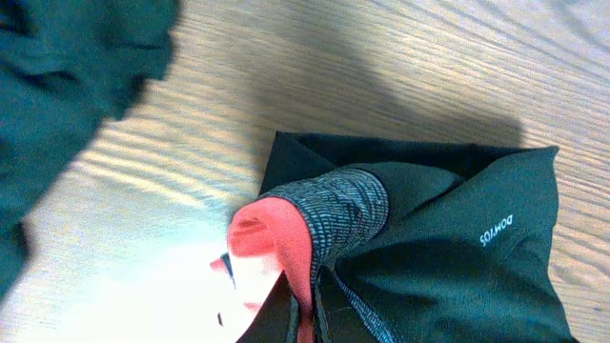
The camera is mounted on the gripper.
Looking at this wrist-camera photo, should the end effector go up or down to be pointed right at the dark garment near (83, 48)?
A) up
B) down
A
Is the dark garment near (83, 48) located on the left relative to the gripper in this image?
A) Yes
B) No
A
What distance along the pointing axis separates the jaws from the dark garment near (83, 48)?
A) 0.084 meters
B) 0.039 meters
C) 0.124 meters
D) 0.057 meters
C
